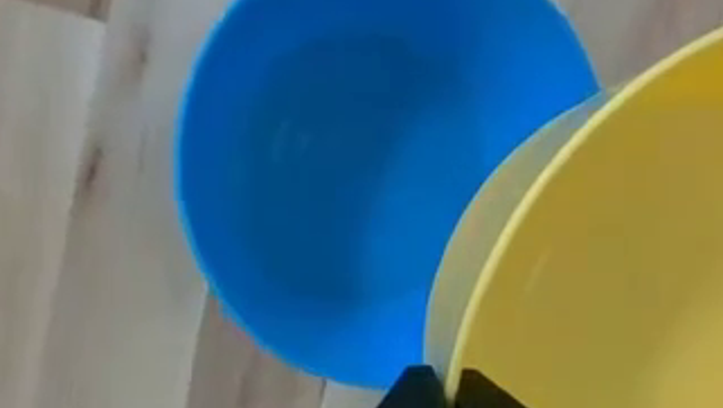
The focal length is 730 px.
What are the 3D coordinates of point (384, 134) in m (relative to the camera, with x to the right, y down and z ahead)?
(0.007, -0.022, 0.238)

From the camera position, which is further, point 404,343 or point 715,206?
point 404,343

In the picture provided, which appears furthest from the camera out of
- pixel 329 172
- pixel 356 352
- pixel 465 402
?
pixel 329 172

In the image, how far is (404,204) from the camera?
0.240 metres

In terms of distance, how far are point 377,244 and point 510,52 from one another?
71 mm

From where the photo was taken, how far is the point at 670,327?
0.146m

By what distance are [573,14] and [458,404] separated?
0.199m

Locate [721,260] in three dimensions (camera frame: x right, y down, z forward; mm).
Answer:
(74, 12, 147)

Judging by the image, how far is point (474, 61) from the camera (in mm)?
232

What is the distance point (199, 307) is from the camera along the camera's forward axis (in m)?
0.226

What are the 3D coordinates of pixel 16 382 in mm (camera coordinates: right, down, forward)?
(-102, 53, 212)

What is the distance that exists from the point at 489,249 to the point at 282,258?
0.448 feet

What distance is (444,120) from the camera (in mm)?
242

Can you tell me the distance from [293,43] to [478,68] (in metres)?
0.058

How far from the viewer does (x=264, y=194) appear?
22.7 centimetres

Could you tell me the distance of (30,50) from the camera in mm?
211

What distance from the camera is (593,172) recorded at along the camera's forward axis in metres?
0.131

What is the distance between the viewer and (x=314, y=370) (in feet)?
0.616

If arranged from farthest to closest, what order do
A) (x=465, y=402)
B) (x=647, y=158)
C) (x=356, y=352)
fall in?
(x=356, y=352) > (x=647, y=158) > (x=465, y=402)

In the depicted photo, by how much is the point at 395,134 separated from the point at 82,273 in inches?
4.14

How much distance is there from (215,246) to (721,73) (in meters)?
0.124

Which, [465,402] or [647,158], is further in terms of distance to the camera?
[647,158]

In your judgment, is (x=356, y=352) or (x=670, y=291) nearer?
(x=670, y=291)
